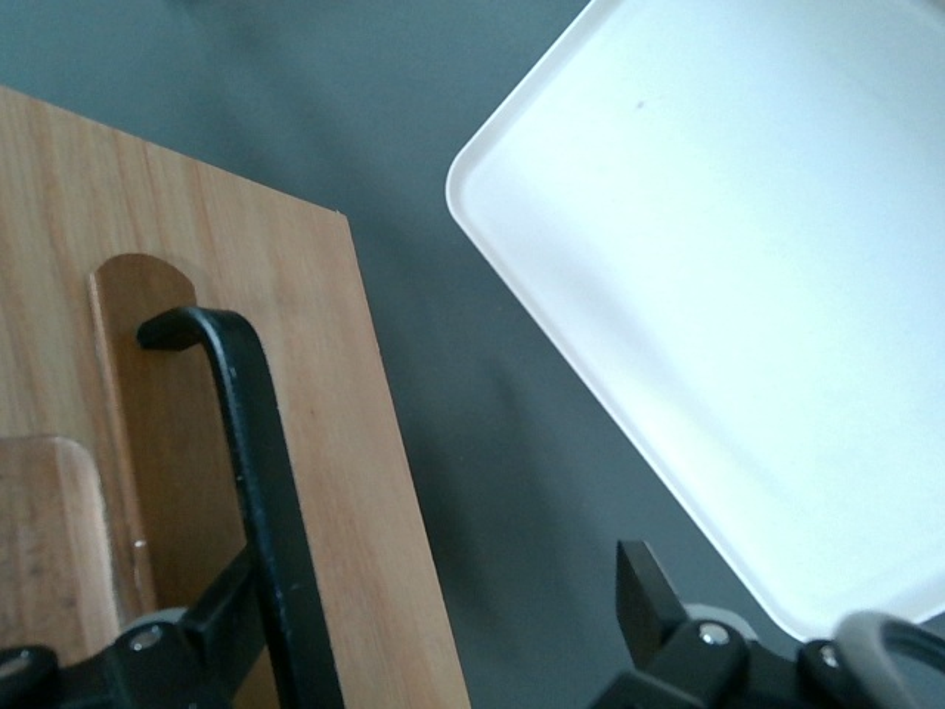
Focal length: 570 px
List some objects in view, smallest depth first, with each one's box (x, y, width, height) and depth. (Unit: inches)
- black metal handle: [137, 307, 207, 402]; 4.4 in
- white plastic tray: [447, 0, 498, 638]; 13.1 in

